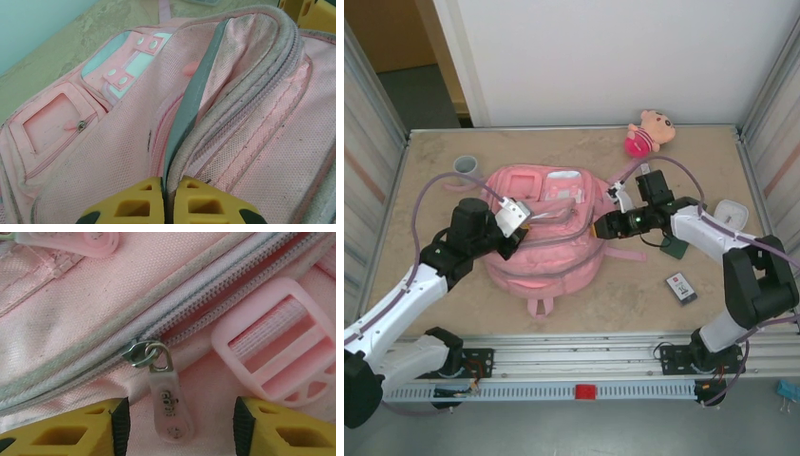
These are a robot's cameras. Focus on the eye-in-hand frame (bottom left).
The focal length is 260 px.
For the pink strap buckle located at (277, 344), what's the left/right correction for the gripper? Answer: Close to 3.0 cm right.
